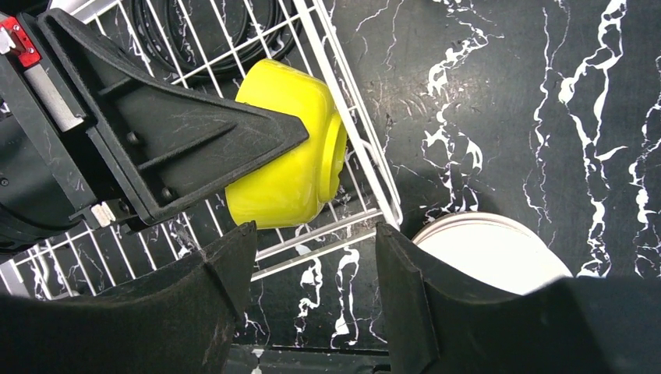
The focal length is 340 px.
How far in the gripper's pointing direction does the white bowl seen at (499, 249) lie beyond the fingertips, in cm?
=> 2.4 centimeters
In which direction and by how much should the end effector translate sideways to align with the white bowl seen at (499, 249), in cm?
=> 11.5 centimeters right
